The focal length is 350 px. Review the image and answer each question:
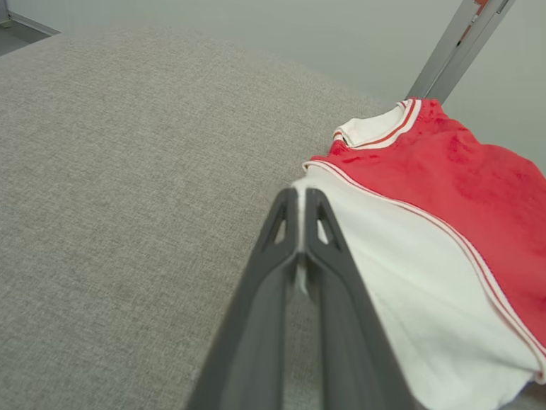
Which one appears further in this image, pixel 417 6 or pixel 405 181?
pixel 417 6

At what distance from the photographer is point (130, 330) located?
0.520 feet

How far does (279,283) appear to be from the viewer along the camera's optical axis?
74mm

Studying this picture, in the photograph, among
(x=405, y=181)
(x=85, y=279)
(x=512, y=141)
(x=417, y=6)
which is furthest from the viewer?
(x=512, y=141)

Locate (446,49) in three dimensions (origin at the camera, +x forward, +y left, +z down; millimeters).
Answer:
(605, -324, -289)

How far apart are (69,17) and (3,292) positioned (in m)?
0.885

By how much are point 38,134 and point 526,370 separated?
0.290 metres

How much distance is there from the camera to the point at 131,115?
249 millimetres

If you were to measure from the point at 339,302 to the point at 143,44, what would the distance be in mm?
346

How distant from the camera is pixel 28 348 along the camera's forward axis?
0.146 meters

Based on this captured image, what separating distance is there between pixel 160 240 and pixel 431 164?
0.213 m

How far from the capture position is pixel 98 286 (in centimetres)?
16.7

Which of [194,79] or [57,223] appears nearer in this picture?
[57,223]

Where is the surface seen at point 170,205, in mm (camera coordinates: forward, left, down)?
(205, 60, 0)

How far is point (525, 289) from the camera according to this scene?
210 mm

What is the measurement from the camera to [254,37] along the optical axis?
69.9 cm

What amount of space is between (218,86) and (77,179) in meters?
0.150

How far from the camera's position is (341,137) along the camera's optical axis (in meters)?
0.280

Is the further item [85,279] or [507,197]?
[507,197]

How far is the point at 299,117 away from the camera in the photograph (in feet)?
0.989

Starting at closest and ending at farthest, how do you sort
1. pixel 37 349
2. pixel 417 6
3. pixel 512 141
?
1. pixel 37 349
2. pixel 417 6
3. pixel 512 141

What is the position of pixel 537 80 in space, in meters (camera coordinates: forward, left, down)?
(0.589, -0.489, -0.230)

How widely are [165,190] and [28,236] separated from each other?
71 mm
